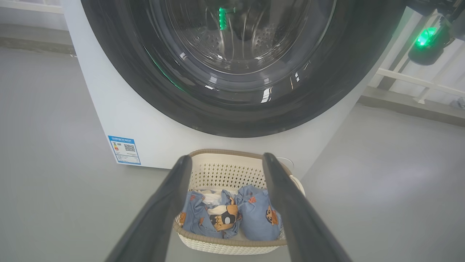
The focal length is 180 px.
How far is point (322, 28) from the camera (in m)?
0.314
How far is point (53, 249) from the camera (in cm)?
37.4
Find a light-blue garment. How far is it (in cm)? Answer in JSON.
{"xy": [260, 223], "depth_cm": 42.6}
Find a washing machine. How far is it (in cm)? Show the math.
Position in the image: (233, 75)
Edges: (88, 88), (363, 88)
Span in the image = 363 - 88 = 275 px
Real span ≈ 59.7 cm
Distance = focal length * real span / span in the image = 180 * 59.7 / 275 = 39.1 cm
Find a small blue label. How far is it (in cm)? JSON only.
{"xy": [123, 145], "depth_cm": 48.2}
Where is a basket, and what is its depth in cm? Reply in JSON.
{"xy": [226, 169], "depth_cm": 52.6}
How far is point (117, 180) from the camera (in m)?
0.525
